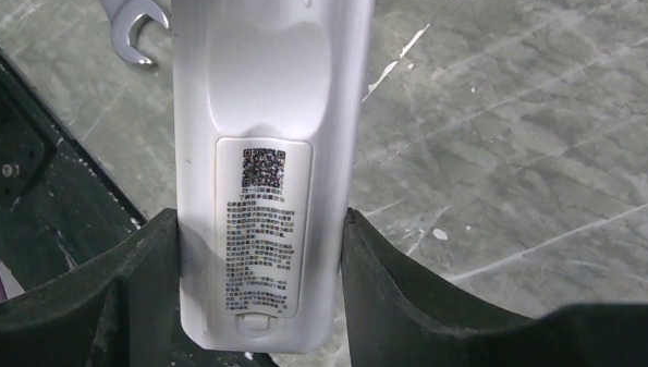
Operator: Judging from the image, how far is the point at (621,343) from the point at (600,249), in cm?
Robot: ~25.2 cm
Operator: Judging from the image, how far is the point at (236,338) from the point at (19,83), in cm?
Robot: ~33.2 cm
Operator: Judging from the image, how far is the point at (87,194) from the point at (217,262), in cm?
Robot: ~26.1 cm
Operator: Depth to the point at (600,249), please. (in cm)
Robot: ~25.5 cm
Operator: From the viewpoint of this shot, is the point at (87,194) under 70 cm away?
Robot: yes
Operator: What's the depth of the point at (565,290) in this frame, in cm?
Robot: ~26.1 cm
